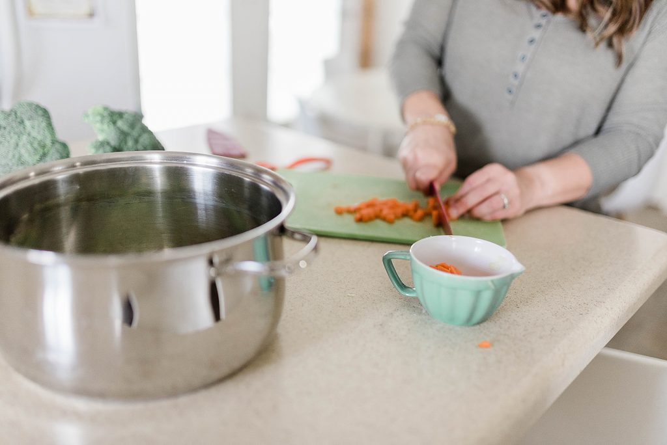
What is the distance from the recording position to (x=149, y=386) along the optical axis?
517 millimetres

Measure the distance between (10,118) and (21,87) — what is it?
1535mm

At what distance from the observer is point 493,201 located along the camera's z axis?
0.98 metres

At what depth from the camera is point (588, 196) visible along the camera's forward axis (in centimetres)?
115

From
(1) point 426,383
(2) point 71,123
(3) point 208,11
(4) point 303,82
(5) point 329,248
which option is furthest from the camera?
(4) point 303,82

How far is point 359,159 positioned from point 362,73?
171cm

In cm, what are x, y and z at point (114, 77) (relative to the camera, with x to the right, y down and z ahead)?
(-92, -61, 237)

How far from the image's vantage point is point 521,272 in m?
0.65

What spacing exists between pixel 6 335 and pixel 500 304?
54 centimetres

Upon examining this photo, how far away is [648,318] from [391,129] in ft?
3.69

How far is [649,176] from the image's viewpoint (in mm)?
1854

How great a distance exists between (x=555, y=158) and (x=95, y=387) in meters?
0.95

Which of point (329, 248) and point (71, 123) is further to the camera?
point (71, 123)

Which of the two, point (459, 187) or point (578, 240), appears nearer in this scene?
point (578, 240)

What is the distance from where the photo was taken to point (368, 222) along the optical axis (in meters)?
0.95

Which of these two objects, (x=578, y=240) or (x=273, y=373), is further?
(x=578, y=240)

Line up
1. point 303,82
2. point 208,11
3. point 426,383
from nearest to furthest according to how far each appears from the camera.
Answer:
point 426,383
point 208,11
point 303,82

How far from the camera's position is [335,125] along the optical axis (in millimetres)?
2076

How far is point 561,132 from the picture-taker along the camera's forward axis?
1198 millimetres

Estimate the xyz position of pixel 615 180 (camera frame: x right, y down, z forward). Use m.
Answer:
(0.56, -0.08, 1.11)

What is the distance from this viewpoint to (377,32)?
409 cm

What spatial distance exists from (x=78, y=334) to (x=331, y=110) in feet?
5.53

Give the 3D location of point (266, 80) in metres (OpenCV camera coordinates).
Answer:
(-0.39, -0.84, 3.30)
